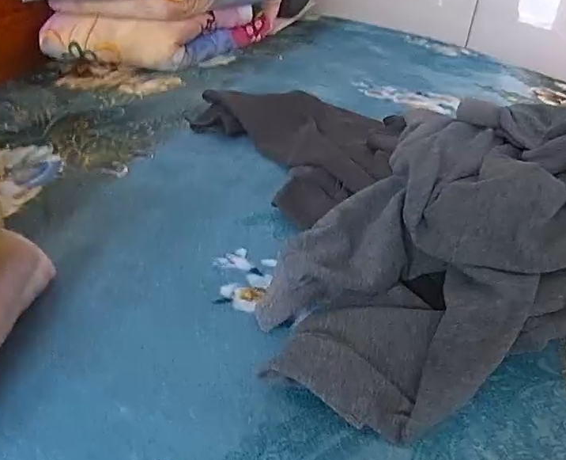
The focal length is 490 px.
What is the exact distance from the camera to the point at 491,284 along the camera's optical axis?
0.967 feet

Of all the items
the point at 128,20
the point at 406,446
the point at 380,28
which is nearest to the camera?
the point at 406,446

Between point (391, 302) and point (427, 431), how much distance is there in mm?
103

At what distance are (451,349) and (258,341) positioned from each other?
0.448 feet

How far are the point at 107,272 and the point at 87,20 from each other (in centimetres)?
72.6

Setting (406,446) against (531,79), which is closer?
(406,446)

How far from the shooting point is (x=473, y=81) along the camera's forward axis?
0.993 meters

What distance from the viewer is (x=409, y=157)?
1.197 ft

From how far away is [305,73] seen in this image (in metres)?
0.912

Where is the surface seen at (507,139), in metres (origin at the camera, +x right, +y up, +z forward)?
(0.188, 0.084, 0.384)

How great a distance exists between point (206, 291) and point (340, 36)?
3.408 feet

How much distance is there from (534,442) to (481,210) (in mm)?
159

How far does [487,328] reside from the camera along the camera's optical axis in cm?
28.9

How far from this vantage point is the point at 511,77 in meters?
1.088

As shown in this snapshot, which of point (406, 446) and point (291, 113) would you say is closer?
point (406, 446)

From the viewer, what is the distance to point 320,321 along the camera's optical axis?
32.2cm

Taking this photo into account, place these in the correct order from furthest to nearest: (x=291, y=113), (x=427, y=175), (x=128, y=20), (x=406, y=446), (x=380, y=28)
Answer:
(x=380, y=28), (x=128, y=20), (x=291, y=113), (x=427, y=175), (x=406, y=446)

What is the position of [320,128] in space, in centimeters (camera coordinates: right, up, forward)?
(4.2, 12.4, 58.4)

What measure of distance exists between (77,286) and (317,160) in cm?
25.7

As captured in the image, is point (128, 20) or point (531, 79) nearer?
point (128, 20)

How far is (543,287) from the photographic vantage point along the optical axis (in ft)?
0.963

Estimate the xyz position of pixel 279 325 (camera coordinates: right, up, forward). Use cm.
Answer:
(-0.3, -7.0, 35.7)

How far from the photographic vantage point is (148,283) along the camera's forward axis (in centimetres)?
39.3
